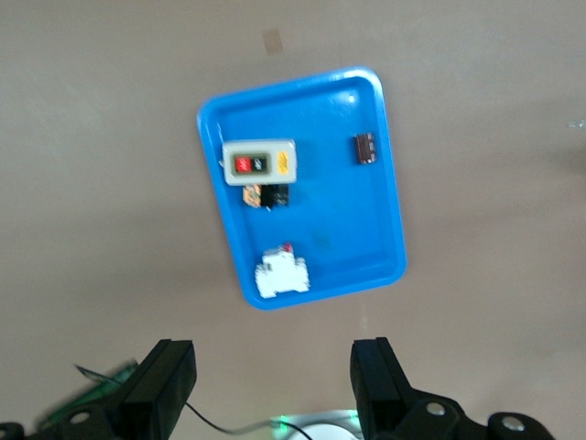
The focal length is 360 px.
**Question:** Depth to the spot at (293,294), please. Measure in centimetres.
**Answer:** 56.7 centimetres

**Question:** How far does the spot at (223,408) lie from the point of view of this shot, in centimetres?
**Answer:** 65.7 centimetres

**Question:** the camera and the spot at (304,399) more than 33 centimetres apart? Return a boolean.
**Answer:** True

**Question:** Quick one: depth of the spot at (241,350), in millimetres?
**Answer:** 626 millimetres

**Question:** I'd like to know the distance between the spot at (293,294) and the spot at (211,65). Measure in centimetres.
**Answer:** 36.3 centimetres

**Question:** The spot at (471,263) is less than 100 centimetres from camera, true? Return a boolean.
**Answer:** True

